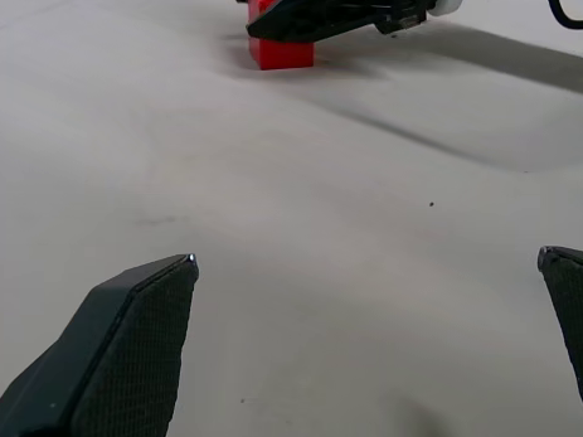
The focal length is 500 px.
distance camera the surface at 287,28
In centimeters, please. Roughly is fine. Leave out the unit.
27
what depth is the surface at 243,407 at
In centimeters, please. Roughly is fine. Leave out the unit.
13
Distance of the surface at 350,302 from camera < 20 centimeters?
yep
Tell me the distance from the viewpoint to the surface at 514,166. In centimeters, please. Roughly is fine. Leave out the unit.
21
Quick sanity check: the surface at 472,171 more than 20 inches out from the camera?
nope
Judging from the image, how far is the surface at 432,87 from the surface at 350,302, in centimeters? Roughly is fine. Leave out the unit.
16
